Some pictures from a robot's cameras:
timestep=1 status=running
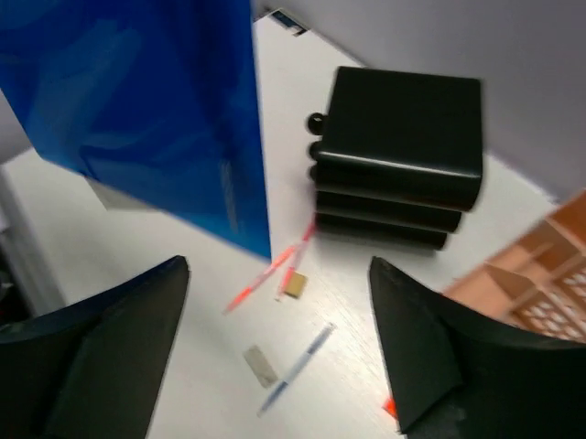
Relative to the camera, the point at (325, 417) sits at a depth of 459 mm.
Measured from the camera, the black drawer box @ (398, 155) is 412 mm away.
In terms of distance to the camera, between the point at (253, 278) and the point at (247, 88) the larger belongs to the point at (253, 278).
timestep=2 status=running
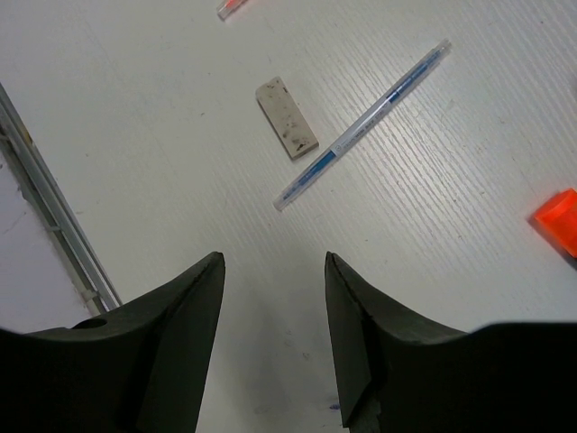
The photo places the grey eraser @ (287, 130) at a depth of 237 mm.
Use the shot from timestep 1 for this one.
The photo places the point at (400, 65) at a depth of 679 mm.
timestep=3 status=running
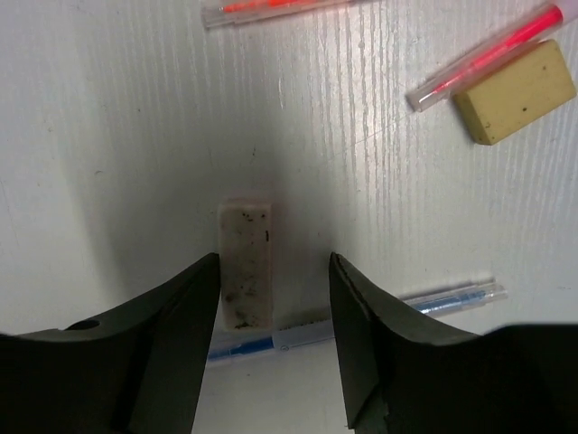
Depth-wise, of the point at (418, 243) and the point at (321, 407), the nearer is the point at (418, 243).
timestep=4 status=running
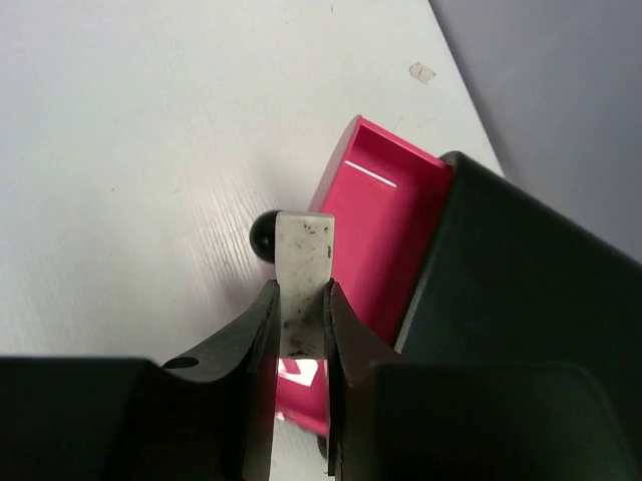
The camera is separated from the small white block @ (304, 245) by 143 mm.
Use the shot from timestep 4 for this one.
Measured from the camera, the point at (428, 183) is 253 mm away.
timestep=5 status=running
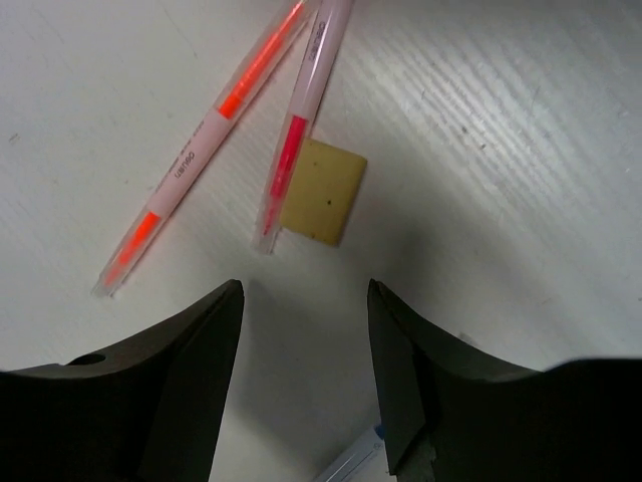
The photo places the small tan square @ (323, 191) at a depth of 135 mm.
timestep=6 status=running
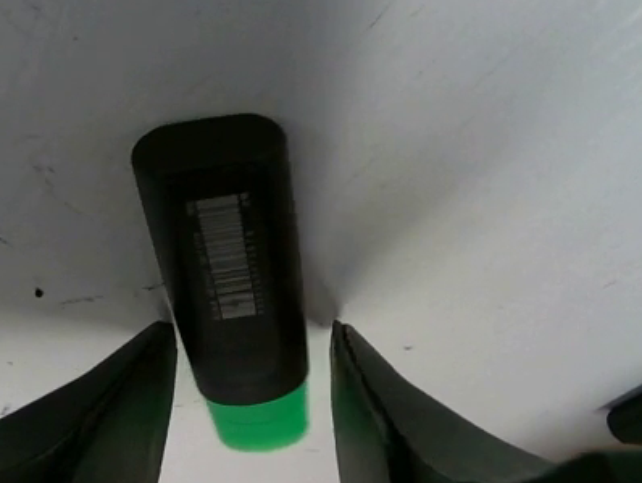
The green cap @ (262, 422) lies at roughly 145 mm from the camera.
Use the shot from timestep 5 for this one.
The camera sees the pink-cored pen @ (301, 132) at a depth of 138 mm.
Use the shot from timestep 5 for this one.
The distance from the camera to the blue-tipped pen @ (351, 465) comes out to 168 mm.
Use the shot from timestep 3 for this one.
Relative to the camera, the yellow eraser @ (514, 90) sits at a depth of 121 mm.
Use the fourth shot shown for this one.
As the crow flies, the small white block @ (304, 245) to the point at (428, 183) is 139 mm.
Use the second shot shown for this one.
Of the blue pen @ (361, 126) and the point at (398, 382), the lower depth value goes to the point at (398, 382).
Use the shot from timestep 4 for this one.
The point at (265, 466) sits 87 mm from the camera.
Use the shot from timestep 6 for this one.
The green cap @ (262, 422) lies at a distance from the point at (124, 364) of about 48 mm.
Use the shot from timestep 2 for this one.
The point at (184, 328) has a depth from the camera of 93 mm.
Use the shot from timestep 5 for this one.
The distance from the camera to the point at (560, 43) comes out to 120 mm.
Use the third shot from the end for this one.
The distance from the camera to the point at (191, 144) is 369 mm.
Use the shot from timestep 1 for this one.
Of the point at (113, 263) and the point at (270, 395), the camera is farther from the point at (113, 263).
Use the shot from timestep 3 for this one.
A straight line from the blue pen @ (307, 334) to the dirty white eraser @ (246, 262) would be 45 mm long.
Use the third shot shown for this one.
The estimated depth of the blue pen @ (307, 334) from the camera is 157 mm.
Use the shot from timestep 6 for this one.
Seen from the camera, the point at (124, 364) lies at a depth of 107 mm.
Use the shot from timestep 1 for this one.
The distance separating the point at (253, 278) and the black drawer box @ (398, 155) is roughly 282 mm.
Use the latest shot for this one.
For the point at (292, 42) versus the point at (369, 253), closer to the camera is the point at (292, 42).
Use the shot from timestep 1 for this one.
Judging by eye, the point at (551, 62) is 475 mm from the camera.
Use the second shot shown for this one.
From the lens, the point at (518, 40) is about 219 mm away.
